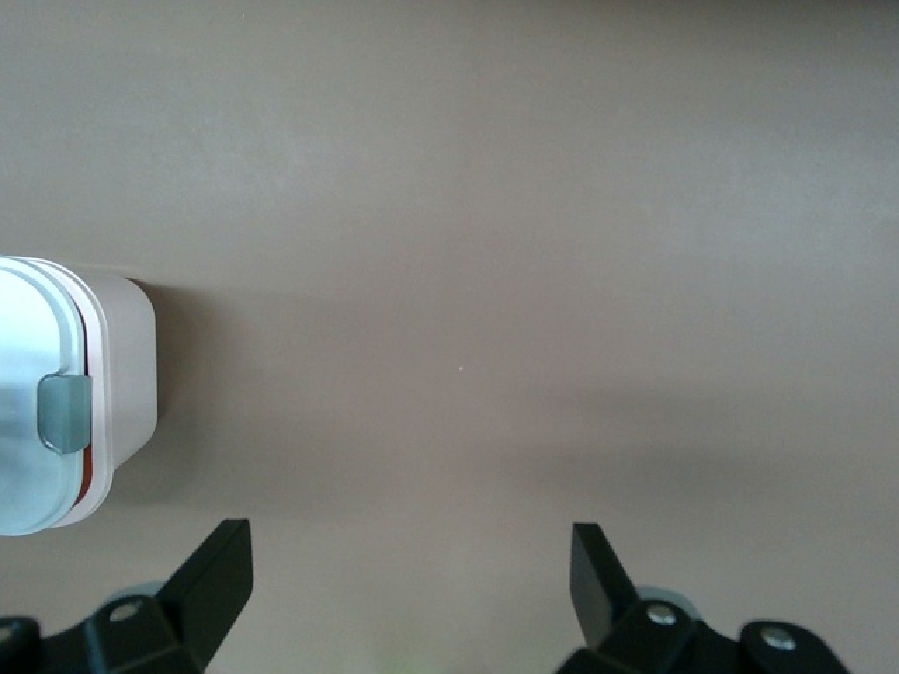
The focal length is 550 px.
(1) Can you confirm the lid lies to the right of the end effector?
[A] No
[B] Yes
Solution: [A] No
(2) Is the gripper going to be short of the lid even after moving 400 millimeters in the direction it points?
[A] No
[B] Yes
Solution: [A] No
